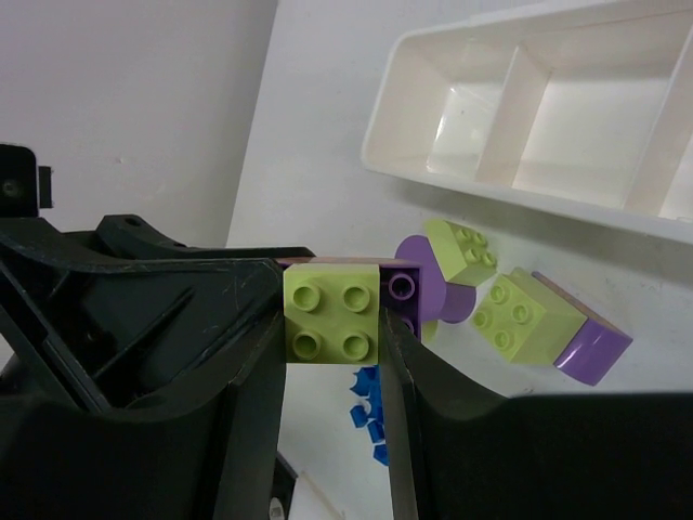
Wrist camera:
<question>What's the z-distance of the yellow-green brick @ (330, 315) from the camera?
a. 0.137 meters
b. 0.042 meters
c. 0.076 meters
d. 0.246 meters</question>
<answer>a</answer>
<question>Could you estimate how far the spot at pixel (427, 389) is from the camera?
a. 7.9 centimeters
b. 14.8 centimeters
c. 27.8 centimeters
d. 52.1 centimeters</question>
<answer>a</answer>
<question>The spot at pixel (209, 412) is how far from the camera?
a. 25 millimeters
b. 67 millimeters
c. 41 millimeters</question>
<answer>b</answer>
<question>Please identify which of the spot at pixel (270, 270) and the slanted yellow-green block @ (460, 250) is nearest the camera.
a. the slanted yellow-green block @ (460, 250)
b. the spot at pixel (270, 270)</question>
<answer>b</answer>
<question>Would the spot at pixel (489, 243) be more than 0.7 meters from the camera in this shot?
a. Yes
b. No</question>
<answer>b</answer>
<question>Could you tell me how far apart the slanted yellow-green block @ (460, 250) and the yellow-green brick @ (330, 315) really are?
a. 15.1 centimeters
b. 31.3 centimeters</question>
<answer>a</answer>
